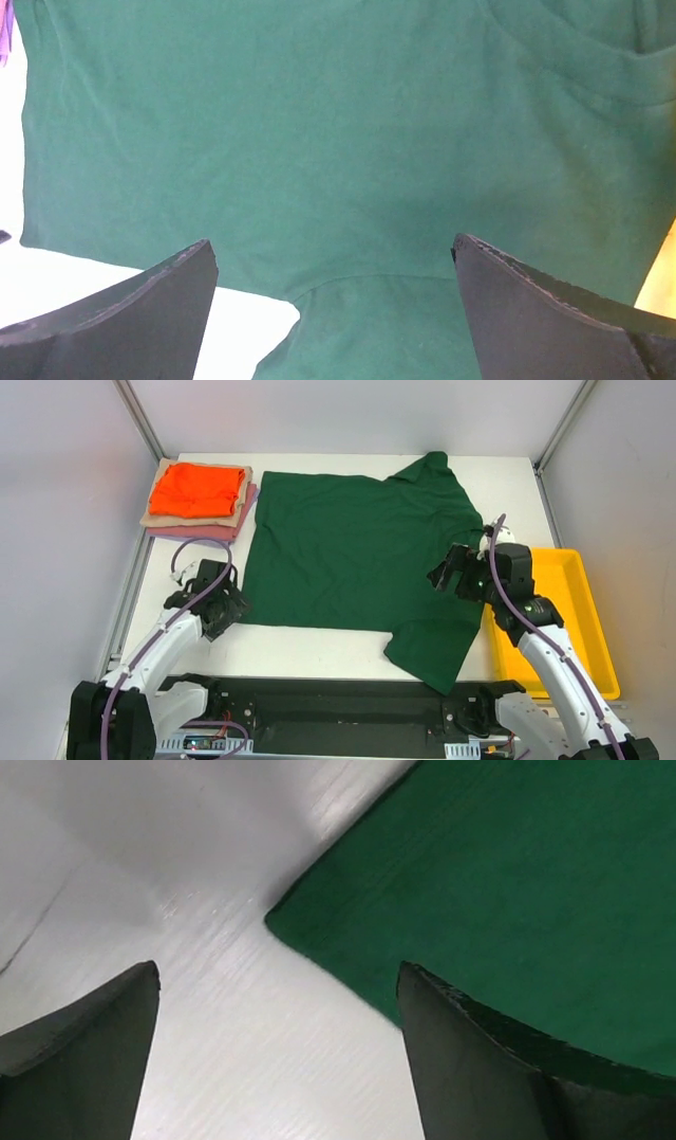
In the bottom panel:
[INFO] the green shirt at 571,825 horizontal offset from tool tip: 9.7 cm to the right
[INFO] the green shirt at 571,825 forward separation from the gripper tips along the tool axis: 5.0 cm
